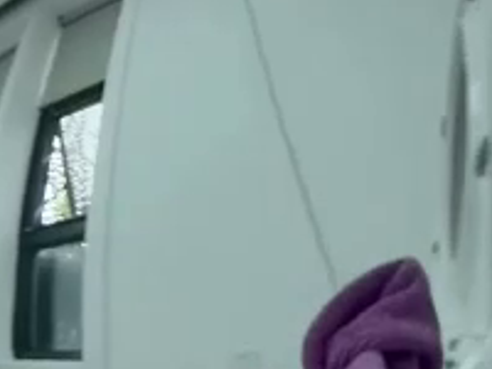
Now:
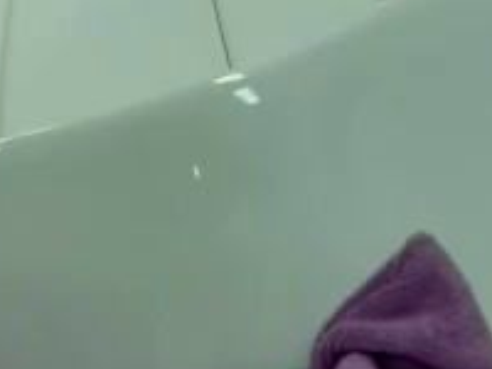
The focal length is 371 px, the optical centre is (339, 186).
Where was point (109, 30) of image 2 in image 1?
[201, 194]
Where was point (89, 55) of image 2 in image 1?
[185, 217]
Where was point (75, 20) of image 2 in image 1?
[170, 185]
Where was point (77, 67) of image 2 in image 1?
[174, 229]
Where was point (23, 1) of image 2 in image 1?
[123, 165]
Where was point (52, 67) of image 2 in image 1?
[152, 228]
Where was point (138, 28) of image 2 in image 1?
[228, 192]
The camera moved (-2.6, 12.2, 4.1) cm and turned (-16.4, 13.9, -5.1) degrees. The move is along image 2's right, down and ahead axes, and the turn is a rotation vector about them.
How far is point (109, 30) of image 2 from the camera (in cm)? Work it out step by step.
Same point in image 1: (201, 194)
Lens distortion: too large to triangulate
Depth ≈ 95.8 cm
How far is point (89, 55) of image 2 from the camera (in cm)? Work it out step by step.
Same point in image 1: (185, 217)
Lens distortion: too large to triangulate
Depth ≈ 95.1 cm
